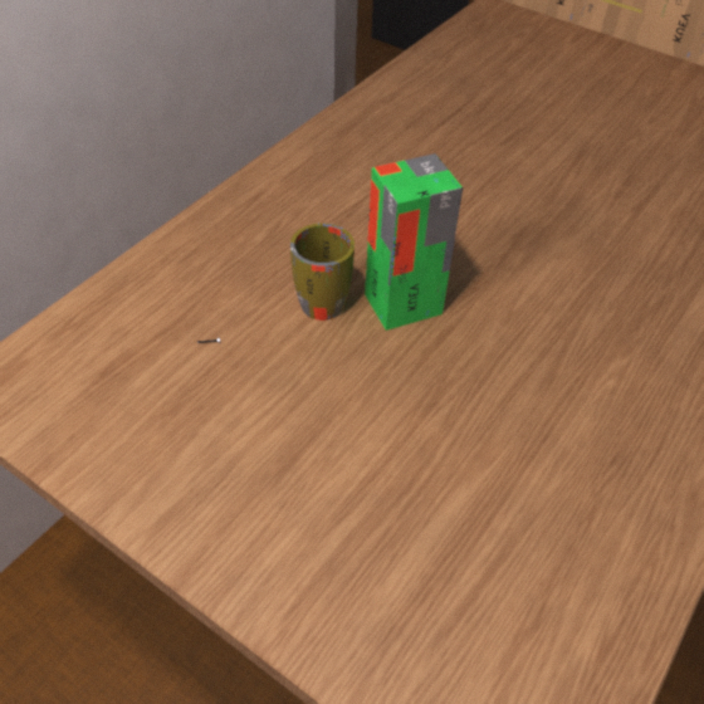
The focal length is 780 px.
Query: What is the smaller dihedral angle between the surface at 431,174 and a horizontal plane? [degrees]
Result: 0
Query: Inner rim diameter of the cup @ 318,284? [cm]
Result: 5.7
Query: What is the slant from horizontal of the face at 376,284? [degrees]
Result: 90
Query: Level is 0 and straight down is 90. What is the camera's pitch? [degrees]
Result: 49
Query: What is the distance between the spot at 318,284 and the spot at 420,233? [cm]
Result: 11.7
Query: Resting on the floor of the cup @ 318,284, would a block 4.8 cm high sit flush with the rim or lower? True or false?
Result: true
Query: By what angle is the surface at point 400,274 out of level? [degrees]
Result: 90
